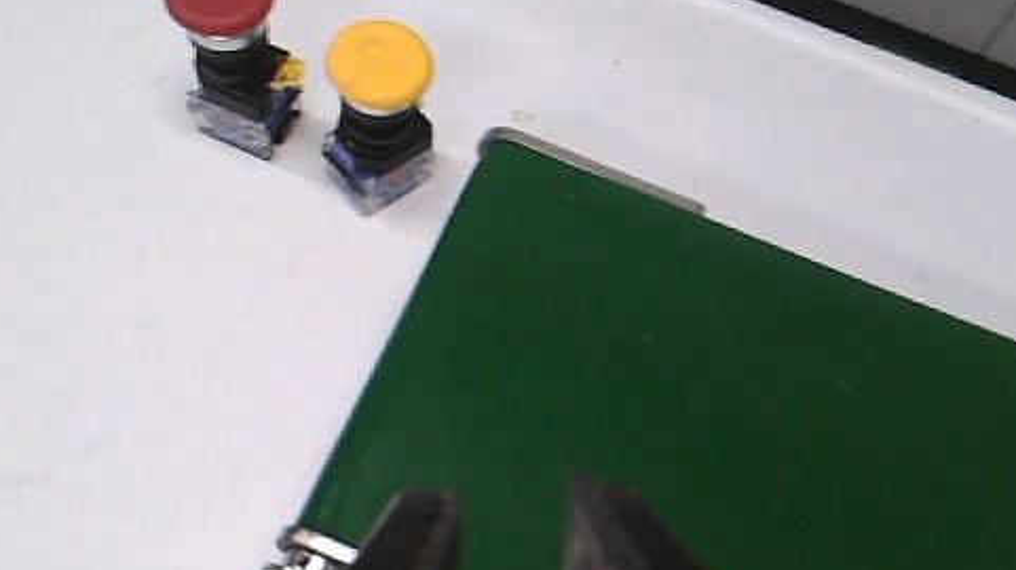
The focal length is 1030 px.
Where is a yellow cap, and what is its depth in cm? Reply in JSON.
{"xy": [377, 62], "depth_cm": 36.9}
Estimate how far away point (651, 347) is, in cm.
33.0
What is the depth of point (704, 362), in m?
0.33
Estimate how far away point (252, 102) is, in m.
0.40
